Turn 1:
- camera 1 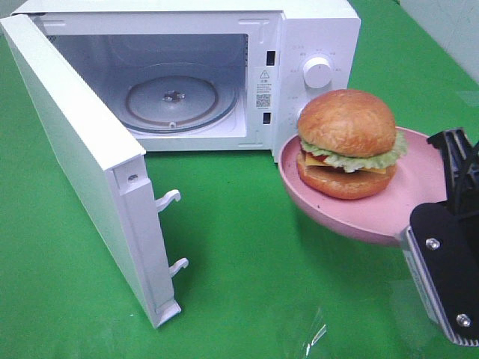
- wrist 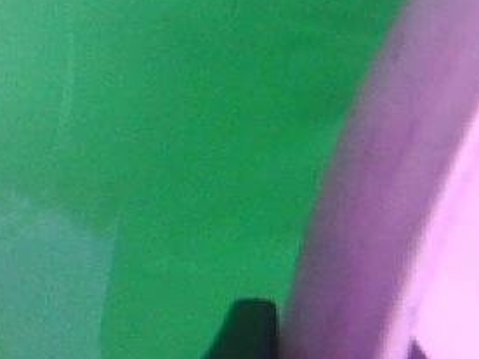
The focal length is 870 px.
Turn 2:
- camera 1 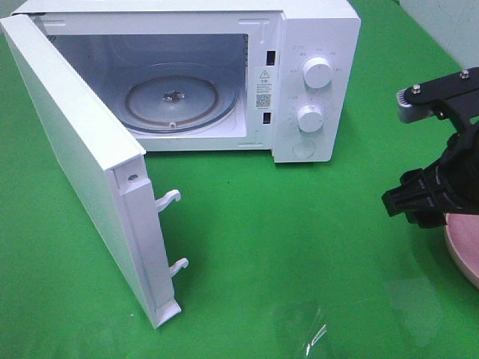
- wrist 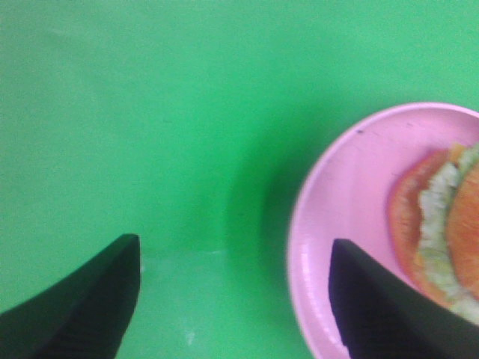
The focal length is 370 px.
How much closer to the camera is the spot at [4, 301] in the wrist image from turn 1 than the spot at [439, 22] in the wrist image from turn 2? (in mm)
45 millimetres.
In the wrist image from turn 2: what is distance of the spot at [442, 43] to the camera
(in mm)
274 millimetres.
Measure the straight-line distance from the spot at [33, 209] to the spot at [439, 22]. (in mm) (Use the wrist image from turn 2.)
303 millimetres.
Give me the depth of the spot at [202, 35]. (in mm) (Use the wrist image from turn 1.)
239 millimetres.
